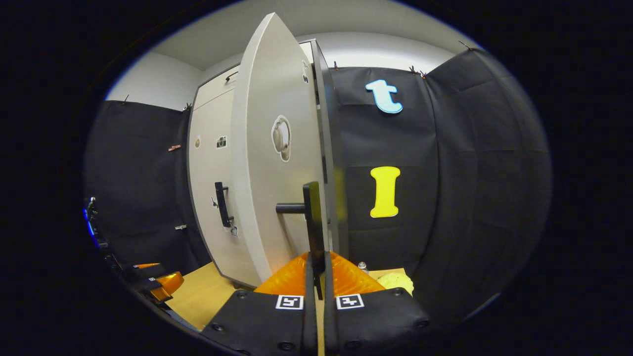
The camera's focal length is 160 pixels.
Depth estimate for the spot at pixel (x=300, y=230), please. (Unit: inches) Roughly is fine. Around 7 in.
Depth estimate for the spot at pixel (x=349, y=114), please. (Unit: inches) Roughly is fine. Around 29 in.
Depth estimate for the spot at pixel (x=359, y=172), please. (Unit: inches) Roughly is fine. Around 29 in.
